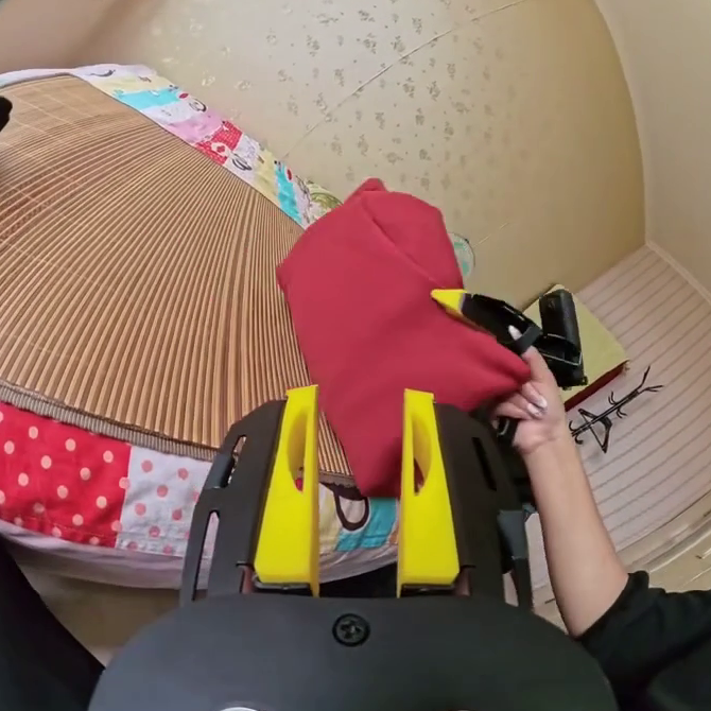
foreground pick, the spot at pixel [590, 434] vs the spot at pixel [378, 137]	the spot at pixel [378, 137]
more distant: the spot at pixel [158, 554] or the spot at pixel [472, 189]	the spot at pixel [472, 189]
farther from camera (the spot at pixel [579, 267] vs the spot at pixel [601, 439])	the spot at pixel [579, 267]
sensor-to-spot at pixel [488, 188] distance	1.75 m
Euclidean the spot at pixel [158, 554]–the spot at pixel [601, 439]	2.83 m
